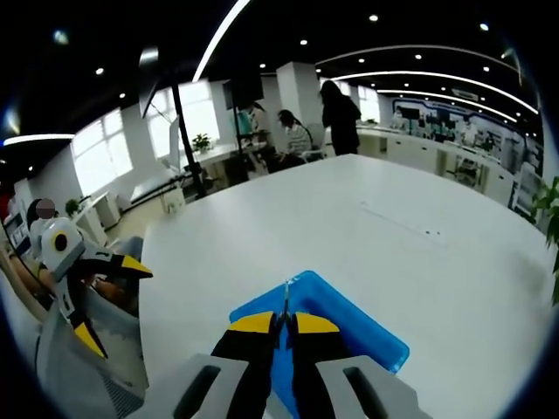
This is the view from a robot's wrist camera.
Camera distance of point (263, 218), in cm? 47.9 cm or so.
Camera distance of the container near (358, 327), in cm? 17.2 cm or so.
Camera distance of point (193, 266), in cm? 34.7 cm or so.
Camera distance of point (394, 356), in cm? 12.3 cm or so.
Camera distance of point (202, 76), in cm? 297.5 cm or so.
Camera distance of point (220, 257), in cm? 36.3 cm or so.
